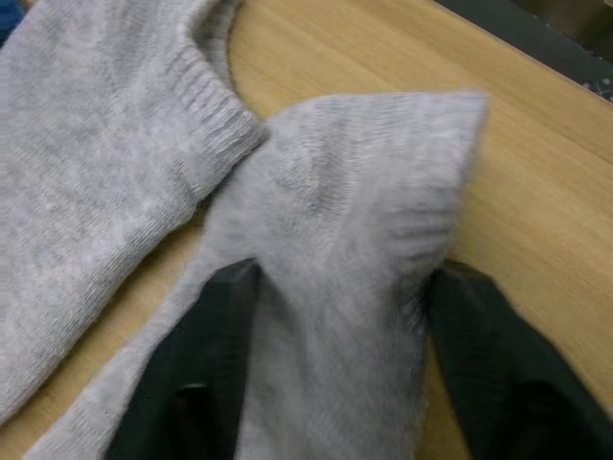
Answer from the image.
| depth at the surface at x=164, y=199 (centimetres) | 10.9 |
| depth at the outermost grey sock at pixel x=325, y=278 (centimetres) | 9.2 |
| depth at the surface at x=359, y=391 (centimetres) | 8.6 |
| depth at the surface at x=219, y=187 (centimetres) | 11.7 |
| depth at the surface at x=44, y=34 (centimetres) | 12.4 |
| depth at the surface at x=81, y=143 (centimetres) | 11.8 |
